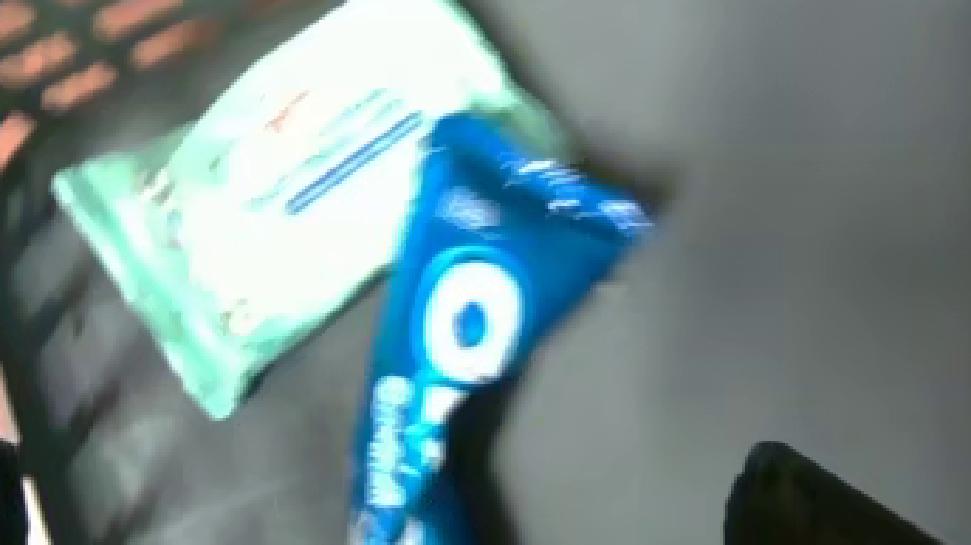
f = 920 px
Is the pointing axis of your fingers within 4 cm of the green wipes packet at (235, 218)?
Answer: nope
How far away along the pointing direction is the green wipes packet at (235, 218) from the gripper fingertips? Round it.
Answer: 16 cm along the approach axis.
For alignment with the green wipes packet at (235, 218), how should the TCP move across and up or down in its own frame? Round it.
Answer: It's 4 cm to the left and 6 cm down in the gripper's frame.
